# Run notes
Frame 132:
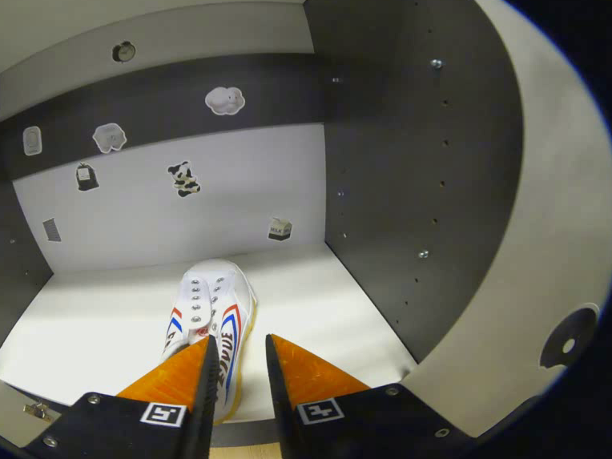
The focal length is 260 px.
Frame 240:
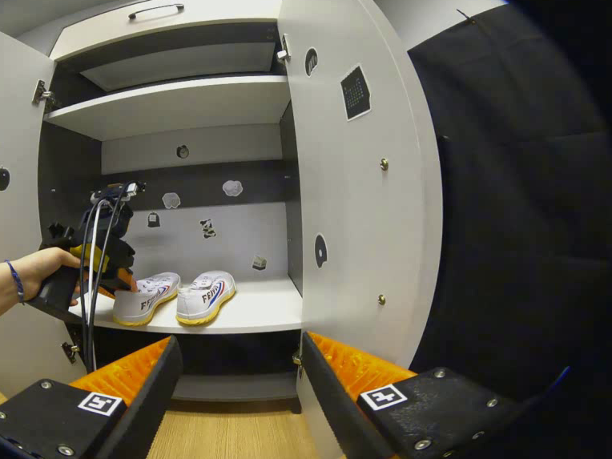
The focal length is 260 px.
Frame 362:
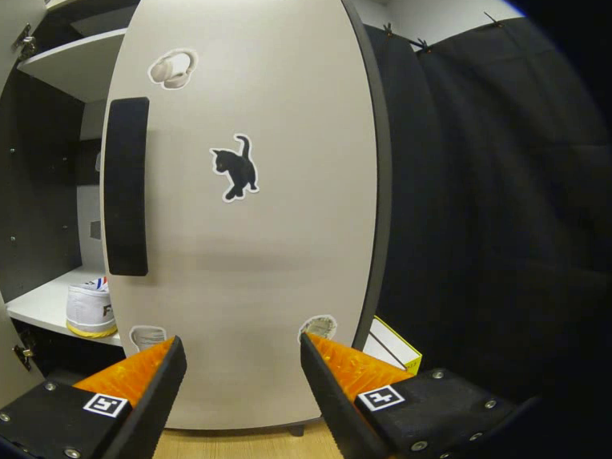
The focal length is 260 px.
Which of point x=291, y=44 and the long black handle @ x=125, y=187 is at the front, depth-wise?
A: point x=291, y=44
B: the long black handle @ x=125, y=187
B: the long black handle @ x=125, y=187
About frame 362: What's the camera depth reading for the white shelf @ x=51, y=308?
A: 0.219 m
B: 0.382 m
A: 0.219 m
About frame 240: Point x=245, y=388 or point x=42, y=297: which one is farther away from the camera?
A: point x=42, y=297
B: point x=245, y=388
B: point x=245, y=388
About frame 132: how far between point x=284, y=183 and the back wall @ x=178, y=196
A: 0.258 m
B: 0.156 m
B: 0.156 m
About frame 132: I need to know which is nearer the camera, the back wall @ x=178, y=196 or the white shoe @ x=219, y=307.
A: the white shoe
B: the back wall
A: the white shoe
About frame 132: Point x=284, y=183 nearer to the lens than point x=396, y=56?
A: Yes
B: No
B: No
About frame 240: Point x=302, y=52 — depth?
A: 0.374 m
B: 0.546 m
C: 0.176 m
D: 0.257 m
D: 0.257 m
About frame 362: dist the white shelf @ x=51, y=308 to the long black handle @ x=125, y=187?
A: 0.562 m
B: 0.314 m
B: 0.314 m
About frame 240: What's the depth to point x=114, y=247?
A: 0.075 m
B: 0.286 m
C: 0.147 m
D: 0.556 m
B: 0.286 m
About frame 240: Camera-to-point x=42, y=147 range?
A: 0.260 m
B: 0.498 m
A: 0.260 m
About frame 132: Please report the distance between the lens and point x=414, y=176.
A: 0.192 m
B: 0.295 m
A: 0.192 m
